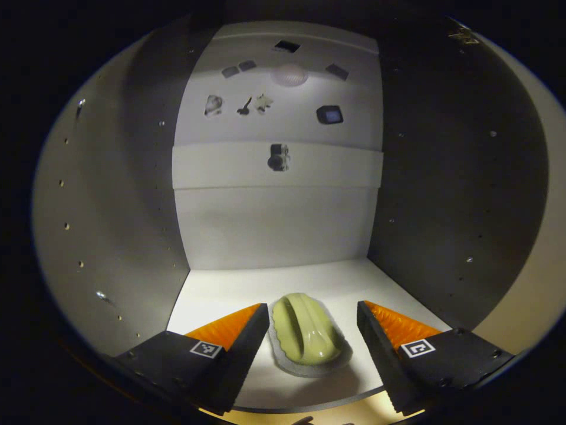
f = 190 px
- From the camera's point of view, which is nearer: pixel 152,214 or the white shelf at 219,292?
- Looks like pixel 152,214.
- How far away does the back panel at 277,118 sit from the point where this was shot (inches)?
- 10.8 in from the camera.
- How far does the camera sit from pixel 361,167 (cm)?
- Pixel 361,167 sits about 31.7 cm away.
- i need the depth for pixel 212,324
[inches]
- It's 4.0 in away.
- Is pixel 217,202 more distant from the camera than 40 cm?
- nope
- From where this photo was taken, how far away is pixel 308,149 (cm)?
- Estimated at 29.6 cm.
